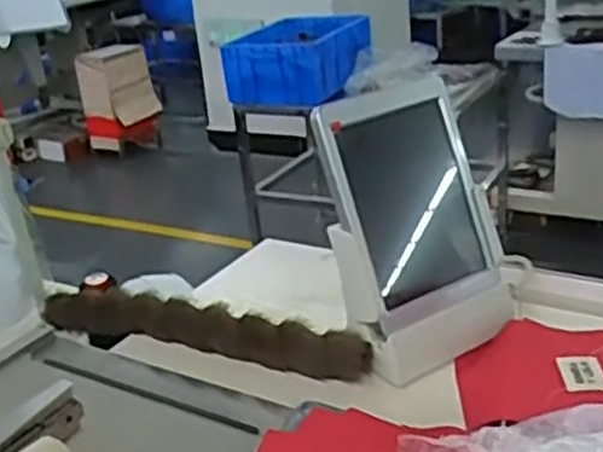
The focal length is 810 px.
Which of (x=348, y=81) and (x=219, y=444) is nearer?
(x=219, y=444)

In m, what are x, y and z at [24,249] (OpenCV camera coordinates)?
(-0.353, 0.030, 1.028)

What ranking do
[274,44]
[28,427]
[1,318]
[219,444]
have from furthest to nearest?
[274,44]
[1,318]
[219,444]
[28,427]

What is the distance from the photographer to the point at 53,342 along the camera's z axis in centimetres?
81.8

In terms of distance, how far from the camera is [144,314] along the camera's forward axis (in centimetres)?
82.3

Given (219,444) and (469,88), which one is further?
(469,88)

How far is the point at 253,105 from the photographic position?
258.8 centimetres

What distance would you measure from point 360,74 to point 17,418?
208.5 centimetres

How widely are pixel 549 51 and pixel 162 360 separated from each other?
2.052 meters

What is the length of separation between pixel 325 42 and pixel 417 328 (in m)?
1.657

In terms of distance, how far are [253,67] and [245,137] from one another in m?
0.556

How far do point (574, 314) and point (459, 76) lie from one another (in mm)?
1720

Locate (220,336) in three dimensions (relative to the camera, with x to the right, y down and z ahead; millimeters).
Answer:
(-77, 105, 771)

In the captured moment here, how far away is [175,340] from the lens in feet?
2.603

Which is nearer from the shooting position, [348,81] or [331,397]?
[331,397]

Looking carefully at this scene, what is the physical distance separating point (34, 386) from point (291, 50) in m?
1.708

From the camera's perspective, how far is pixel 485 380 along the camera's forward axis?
0.708 m

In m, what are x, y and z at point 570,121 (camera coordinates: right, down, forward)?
(0.858, -0.333, 2.602)

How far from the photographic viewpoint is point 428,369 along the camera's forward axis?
2.395 ft

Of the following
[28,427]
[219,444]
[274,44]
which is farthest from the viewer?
[274,44]

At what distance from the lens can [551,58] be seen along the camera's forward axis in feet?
8.066

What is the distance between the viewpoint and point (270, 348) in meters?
0.741

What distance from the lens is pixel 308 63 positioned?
7.590ft
